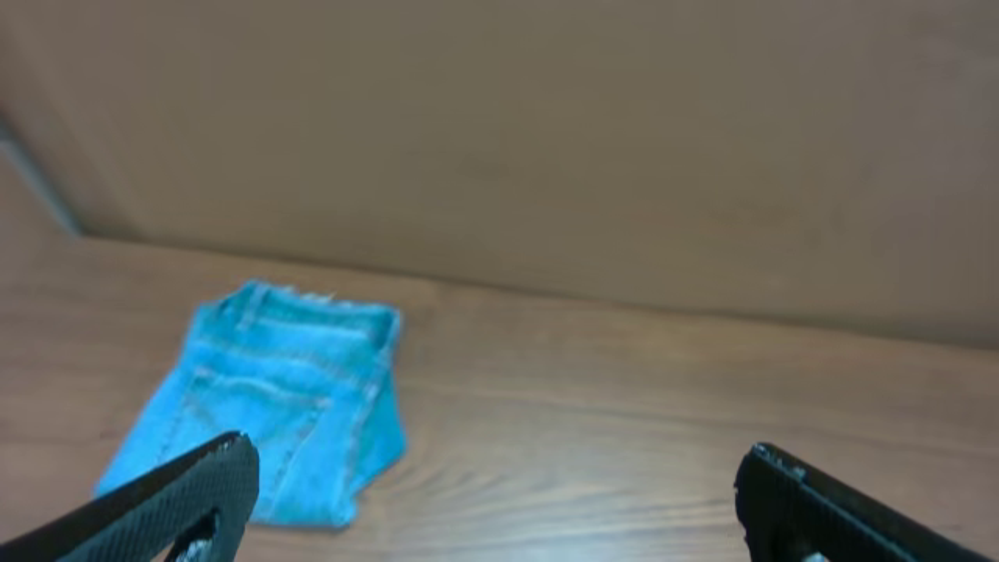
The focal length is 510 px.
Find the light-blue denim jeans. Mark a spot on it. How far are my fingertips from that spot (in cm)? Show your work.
Where the fingertips would meet: at (496, 462), depth: about 9.5 cm
Light-blue denim jeans: at (278, 377), depth: about 50.3 cm
Ahead = object depth - fingertip depth = 50.3 - 9.5 = 40.8 cm
Right of the fingertips: about -22.1 cm
Down from the fingertips: about 6.0 cm
Distance = sqrt(ahead^2 + right^2 + down^2) = sqrt(40.8^2 + (-22.1)^2 + 6.0^2) = 46.8 cm
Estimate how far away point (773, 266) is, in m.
0.618
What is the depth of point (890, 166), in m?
0.488
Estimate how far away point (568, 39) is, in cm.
41.2
